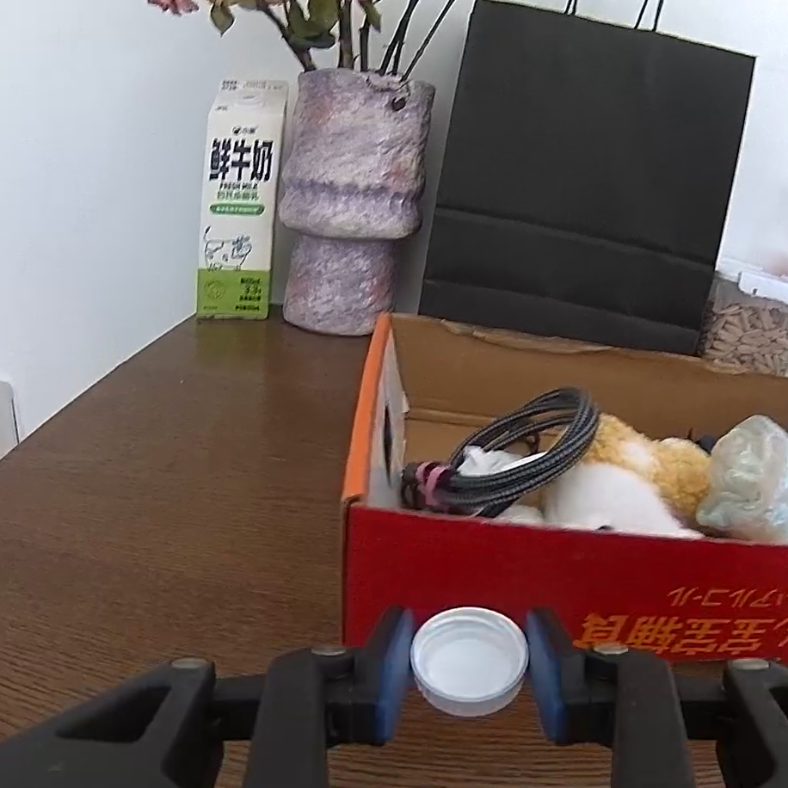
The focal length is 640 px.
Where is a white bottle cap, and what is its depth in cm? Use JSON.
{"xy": [469, 655], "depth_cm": 13.0}
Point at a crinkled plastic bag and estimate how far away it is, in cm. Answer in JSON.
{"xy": [775, 491], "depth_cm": 25.6}
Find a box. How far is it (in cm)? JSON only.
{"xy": [235, 219], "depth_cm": 53.8}
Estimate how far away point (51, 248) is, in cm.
63.9
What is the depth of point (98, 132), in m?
0.578
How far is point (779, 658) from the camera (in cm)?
25.5
